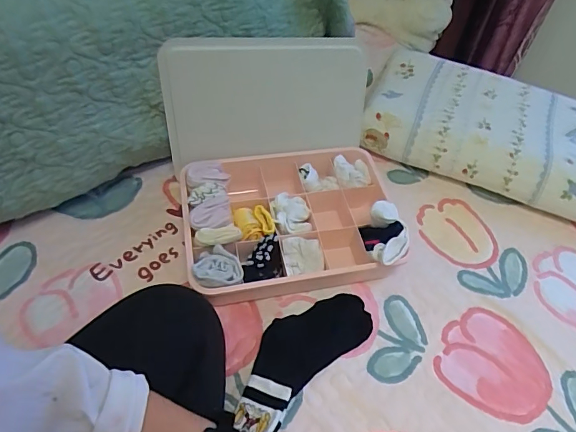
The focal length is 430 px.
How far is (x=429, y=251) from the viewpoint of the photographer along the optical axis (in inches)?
26.37

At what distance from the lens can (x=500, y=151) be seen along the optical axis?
700mm

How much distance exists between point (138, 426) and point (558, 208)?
693 millimetres

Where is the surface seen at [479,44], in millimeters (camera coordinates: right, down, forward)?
(601, -537, 1299)

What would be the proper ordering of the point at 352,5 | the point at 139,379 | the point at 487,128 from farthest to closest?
the point at 352,5 > the point at 487,128 > the point at 139,379

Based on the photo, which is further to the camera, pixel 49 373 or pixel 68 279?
pixel 68 279

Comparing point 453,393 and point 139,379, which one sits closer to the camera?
point 139,379

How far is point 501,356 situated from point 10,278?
0.665 metres

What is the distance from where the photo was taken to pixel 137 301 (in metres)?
0.484

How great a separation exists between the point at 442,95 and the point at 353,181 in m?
0.286

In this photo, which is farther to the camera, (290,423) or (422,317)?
(422,317)

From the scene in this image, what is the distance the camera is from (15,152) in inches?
20.48

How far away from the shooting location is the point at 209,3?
1.878 feet

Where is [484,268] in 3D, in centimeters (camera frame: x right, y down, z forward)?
(30.7, 8.1, 64.6)

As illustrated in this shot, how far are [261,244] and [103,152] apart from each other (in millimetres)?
247

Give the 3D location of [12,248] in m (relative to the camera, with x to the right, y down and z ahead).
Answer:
(-0.377, 0.045, 0.618)

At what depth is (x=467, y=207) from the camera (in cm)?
72.6

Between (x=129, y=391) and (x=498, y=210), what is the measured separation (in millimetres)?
633

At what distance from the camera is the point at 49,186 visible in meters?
0.588

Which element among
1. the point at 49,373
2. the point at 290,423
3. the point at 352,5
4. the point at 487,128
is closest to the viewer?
the point at 49,373

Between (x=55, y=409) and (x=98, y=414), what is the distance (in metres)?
0.031

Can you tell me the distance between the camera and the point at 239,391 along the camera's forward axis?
52.0cm

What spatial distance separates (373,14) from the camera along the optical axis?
110.1 cm
